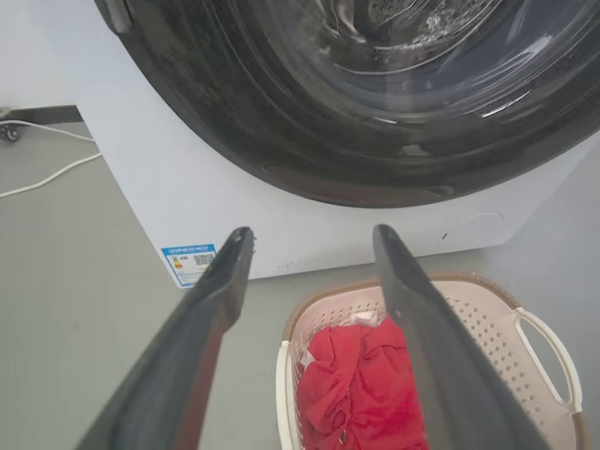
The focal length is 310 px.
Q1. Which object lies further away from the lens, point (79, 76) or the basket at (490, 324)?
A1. the basket at (490, 324)

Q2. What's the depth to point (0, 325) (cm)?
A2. 53.7 centimetres

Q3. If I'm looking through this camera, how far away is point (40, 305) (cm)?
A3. 56.1 centimetres

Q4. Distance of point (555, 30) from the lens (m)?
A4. 0.261 metres

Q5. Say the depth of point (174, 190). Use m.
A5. 0.357 metres

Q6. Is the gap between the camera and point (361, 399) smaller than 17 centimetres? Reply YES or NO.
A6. NO

